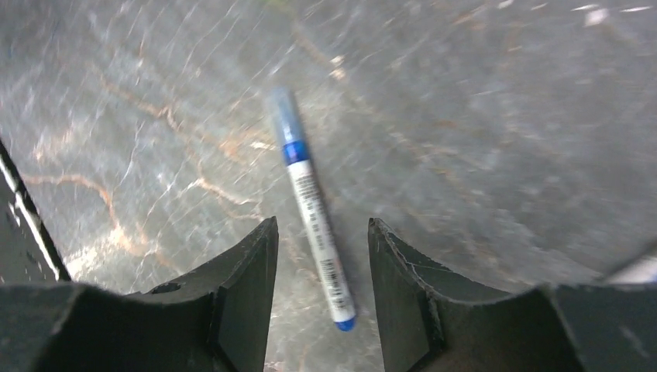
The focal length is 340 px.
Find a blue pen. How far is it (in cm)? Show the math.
Location: (281, 105)
Endpoints: (276, 87), (347, 330)
Span in the image = sqrt((347 - 276)**2 + (330 - 87)**2) = 253 px
Real span ~ 13.7 cm
Depth = focal length * real span / span in the image = 340 * 13.7 / 253 = 18.4 cm
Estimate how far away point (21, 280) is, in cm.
21.7
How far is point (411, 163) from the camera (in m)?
0.177
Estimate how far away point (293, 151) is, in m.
0.176
